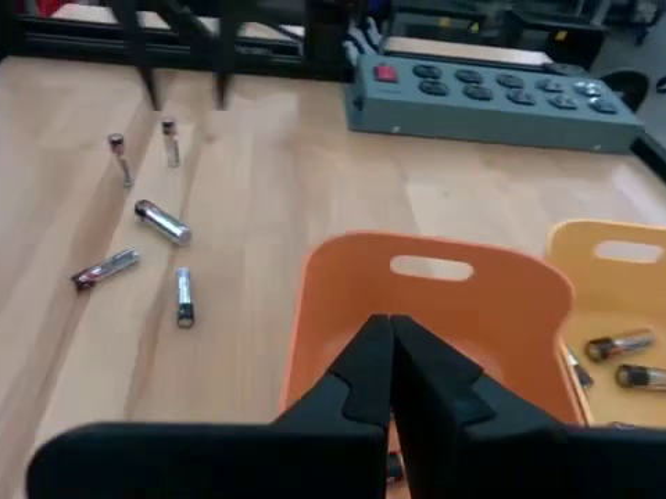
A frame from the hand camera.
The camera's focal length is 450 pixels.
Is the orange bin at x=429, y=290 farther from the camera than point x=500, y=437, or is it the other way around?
orange bin at x=429, y=290
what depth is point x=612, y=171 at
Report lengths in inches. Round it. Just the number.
19
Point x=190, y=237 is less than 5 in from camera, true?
no
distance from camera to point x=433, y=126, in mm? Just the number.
471
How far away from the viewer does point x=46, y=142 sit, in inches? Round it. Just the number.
16
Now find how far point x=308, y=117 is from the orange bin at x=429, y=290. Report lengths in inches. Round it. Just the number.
12
